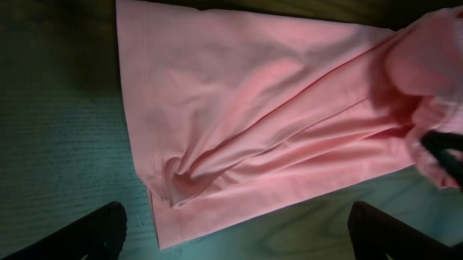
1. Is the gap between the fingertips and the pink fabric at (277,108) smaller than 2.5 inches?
No
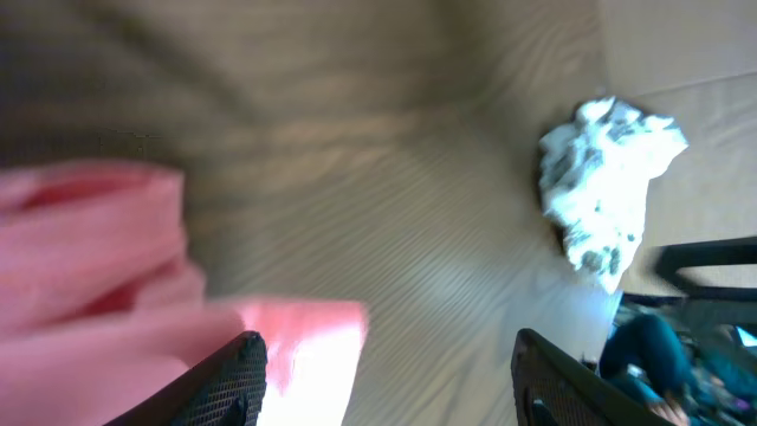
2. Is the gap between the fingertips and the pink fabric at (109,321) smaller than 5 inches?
Yes
